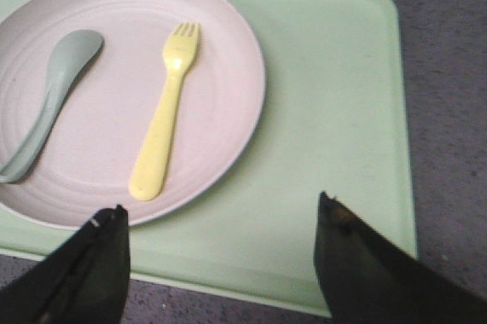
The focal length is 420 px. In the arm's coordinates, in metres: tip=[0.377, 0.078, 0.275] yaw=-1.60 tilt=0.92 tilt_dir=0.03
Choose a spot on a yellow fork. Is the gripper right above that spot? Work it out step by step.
Yellow fork: pixel (148, 173)
Spot straight below the gripper: (245, 314)
Offset right in the picture ≈ -0.061 m
Offset up in the picture ≈ 0.088 m
Picture right, in the arm's axes = (cos(yaw), sin(yaw)) = (cos(-1.60), sin(-1.60)) = (-0.029, -1.000)
Picture up, in the arm's axes = (-sin(yaw), cos(yaw)) = (1.000, -0.029)
Move = offset right × picture right + offset up × picture up = -0.061 × (-0.029, -1.000) + 0.088 × (1.000, -0.029) = (0.090, 0.058) m
New position = tip + move = (0.377, 0.078) + (0.090, 0.058) = (0.467, 0.136) m
Distance to move = √(0.090² + 0.058²) = 0.107 m
Lined up (within 0.02 m)? 0.107 ≥ 0.02, so no
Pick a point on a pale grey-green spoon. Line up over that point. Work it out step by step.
Pale grey-green spoon: pixel (78, 49)
Spot straight below the gripper: (245, 314)
Offset right in the picture ≈ -0.120 m
Offset up in the picture ≈ 0.194 m
Picture right, in the arm's axes = (cos(yaw), sin(yaw)) = (cos(-1.60), sin(-1.60)) = (-0.029, -1.000)
Picture up, in the arm's axes = (-sin(yaw), cos(yaw)) = (1.000, -0.029)
Move = offset right × picture right + offset up × picture up = -0.120 × (-0.029, -1.000) + 0.194 × (1.000, -0.029) = (0.197, 0.114) m
New position = tip + move = (0.377, 0.078) + (0.197, 0.114) = (0.574, 0.192) m
Distance to move = √(0.197² + 0.114²) = 0.228 m
Lined up to begin with (within 0.02 m)? 0.228 ≥ 0.02, so no
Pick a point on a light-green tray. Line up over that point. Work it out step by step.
Light-green tray: pixel (330, 135)
Spot straight below the gripper: (245, 314)
Offset right in the picture ≈ 0.069 m
Offset up in the picture ≈ 0.116 m
Picture right, in the arm's axes = (cos(yaw), sin(yaw)) = (cos(-1.60), sin(-1.60)) = (-0.029, -1.000)
Picture up, in the arm's axes = (-sin(yaw), cos(yaw)) = (1.000, -0.029)
Move = offset right × picture right + offset up × picture up = 0.069 × (-0.029, -1.000) + 0.116 × (1.000, -0.029) = (0.114, -0.072) m
New position = tip + move = (0.377, 0.078) + (0.114, -0.072) = (0.491, 0.006) m
Distance to move = √(0.114² + (-0.072)²) = 0.135 m
Lined up to begin with (within 0.02 m)? 0.135 ≥ 0.02, so no
